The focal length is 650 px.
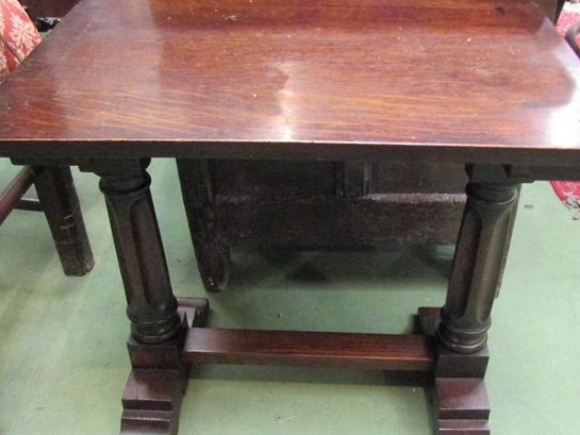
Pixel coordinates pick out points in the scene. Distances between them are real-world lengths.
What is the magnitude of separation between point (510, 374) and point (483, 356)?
0.57ft

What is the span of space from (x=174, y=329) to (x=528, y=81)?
68cm

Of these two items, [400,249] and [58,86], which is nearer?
[58,86]

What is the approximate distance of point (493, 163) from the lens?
0.68 metres

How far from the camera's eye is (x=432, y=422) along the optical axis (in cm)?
107

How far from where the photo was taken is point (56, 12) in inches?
73.0

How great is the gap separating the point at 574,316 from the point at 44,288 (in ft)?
3.67

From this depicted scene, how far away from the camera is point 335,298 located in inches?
53.9

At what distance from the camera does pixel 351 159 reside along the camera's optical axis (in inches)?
26.9

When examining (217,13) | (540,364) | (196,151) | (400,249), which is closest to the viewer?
(196,151)

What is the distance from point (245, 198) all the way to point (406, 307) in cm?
40

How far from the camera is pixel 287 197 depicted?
1.30m

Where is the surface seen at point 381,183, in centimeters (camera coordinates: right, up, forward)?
(18, 7, 128)

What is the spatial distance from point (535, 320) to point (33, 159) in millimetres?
994

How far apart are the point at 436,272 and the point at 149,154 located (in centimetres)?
88

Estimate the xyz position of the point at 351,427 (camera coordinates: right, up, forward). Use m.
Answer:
(0.11, -0.36, 1.08)

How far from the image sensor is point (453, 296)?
0.99m

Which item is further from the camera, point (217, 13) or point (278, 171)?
point (278, 171)

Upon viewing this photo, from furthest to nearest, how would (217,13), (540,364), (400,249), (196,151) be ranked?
(400,249) > (540,364) > (217,13) > (196,151)

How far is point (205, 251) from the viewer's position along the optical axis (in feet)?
4.36

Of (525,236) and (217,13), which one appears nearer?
(217,13)

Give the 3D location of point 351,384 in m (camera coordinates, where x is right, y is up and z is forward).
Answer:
(0.11, -0.31, 1.16)

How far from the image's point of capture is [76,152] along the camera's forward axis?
27.9 inches
